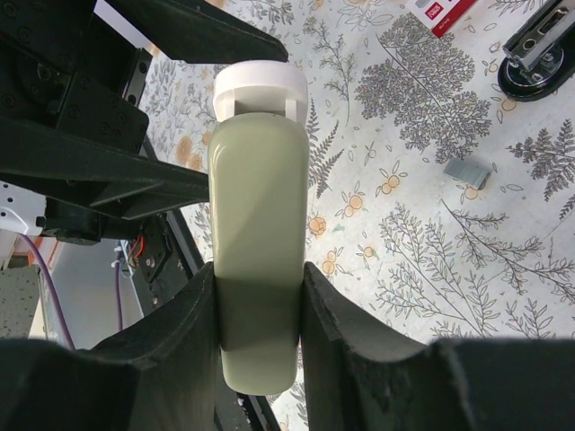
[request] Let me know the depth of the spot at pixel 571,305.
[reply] roughly 22.3 cm
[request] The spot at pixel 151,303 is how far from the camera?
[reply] roughly 54.1 cm
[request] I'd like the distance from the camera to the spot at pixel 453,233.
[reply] roughly 27.2 cm
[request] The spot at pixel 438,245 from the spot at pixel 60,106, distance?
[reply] roughly 24.5 cm
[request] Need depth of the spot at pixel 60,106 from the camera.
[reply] roughly 17.2 cm
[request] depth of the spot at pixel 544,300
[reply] roughly 23.2 cm
